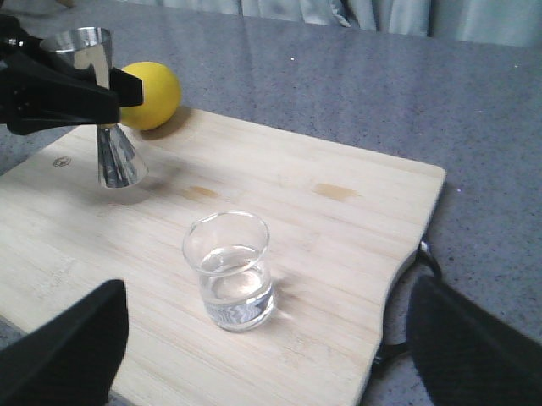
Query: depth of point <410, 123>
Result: around 17.5 inches
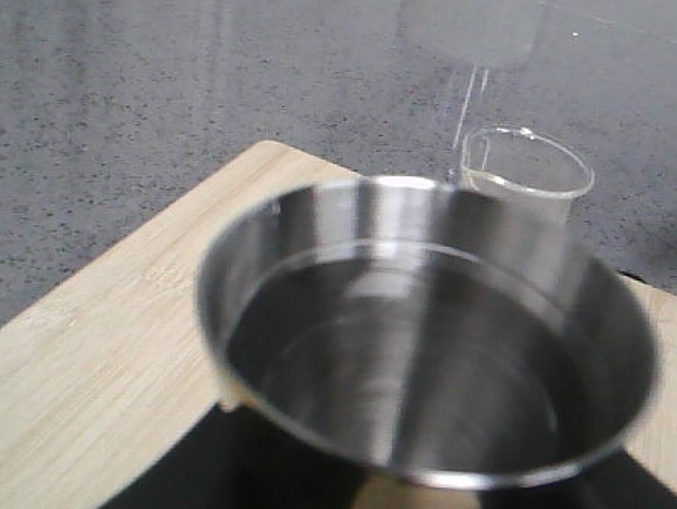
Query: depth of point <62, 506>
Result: around 8.0 inches
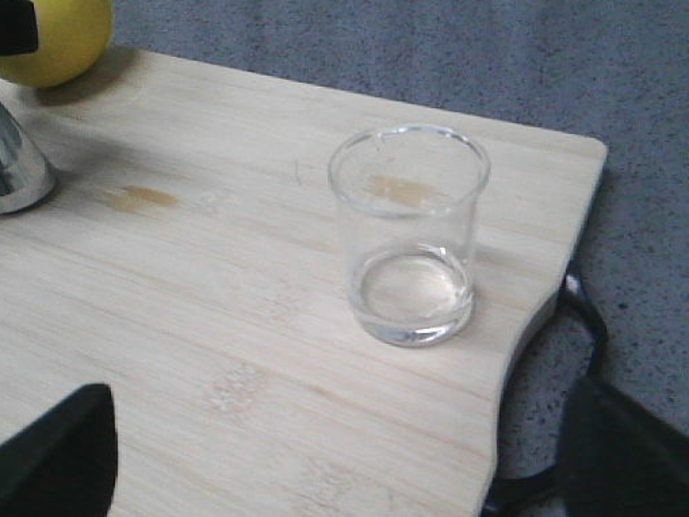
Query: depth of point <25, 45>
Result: around 10.7 inches
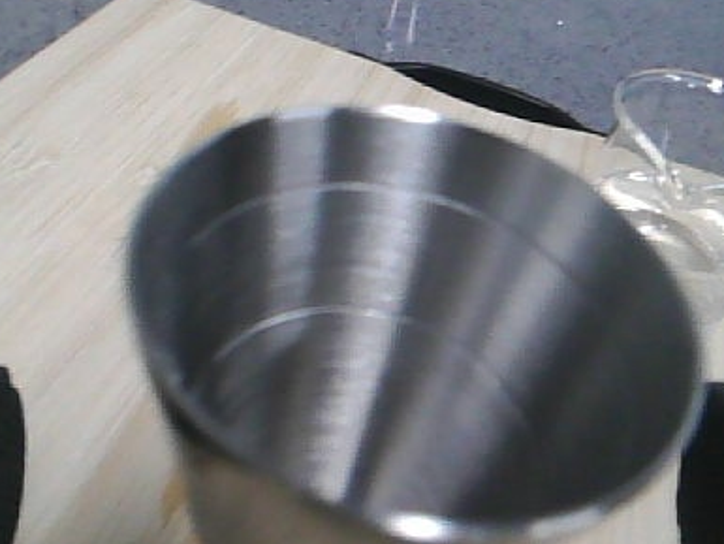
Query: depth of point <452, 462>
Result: around 4.6 inches
